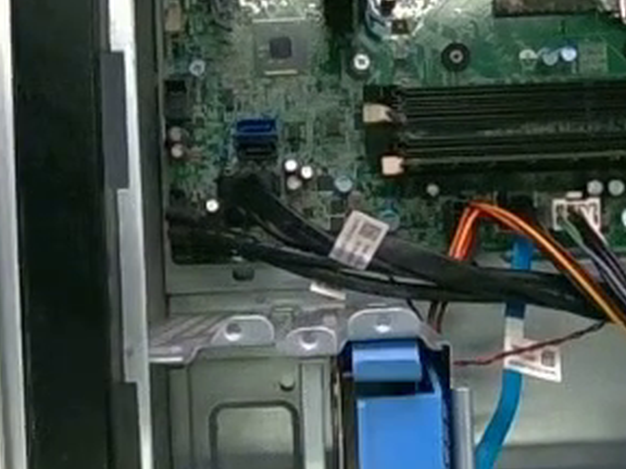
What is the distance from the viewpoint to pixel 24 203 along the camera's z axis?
0.641ft

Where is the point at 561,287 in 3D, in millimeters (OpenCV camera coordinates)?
(88, 19, 304)

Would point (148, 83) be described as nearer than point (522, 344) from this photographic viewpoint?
No

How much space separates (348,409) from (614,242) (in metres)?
0.182

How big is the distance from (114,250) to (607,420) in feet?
0.831

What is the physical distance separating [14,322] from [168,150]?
4.03 inches

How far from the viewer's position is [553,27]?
0.353m

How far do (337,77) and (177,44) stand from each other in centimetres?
6.7

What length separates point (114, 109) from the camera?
201mm

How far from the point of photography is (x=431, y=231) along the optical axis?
350mm

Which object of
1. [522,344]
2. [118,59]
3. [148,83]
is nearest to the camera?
[118,59]

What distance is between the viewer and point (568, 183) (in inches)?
13.59

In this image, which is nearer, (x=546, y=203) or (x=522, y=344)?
(x=522, y=344)

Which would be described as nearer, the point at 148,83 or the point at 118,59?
the point at 118,59

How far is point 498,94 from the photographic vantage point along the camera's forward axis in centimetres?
34.6

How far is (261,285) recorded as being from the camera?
36.2 cm

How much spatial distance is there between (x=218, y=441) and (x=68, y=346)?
0.184m

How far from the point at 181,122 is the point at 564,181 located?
0.512 feet

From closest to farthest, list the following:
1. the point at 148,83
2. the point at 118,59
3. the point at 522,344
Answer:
the point at 118,59
the point at 522,344
the point at 148,83

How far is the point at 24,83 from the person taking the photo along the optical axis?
196 mm

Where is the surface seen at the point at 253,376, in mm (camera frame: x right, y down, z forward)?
(-25, 60, 367)

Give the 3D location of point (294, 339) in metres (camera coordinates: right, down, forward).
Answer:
(-0.004, 0.026, 0.210)

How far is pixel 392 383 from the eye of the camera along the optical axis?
213 millimetres
